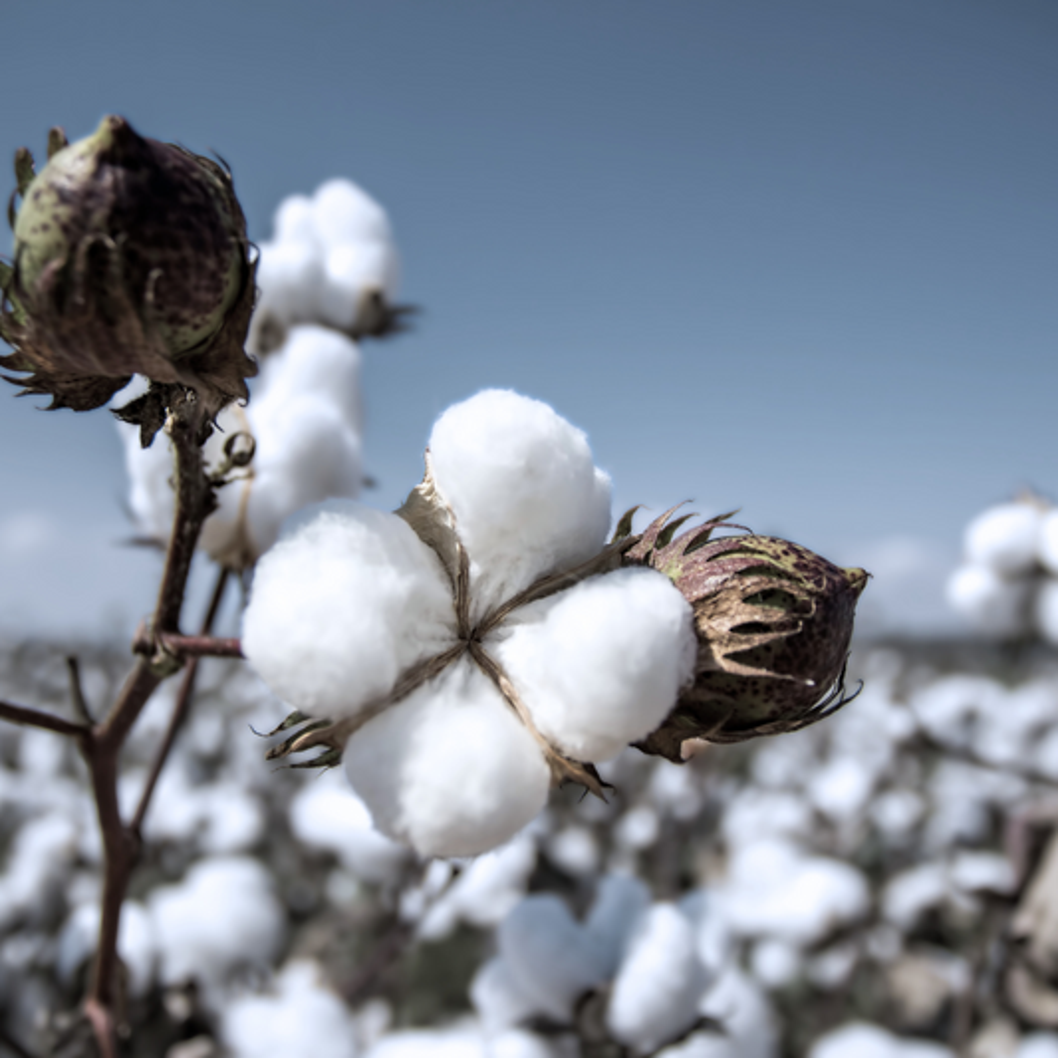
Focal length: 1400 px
Can the hand, opened 10 centimeters, get around the cotton boll cluster at pixel 489,673?
yep
Camera-to-thorny husk at pixel 753,632 range in cm?
approximately 20.4 centimeters
What distance is the cotton boll cluster at pixel 489,673 from the camera at in cm?
approximately 20.4 centimeters
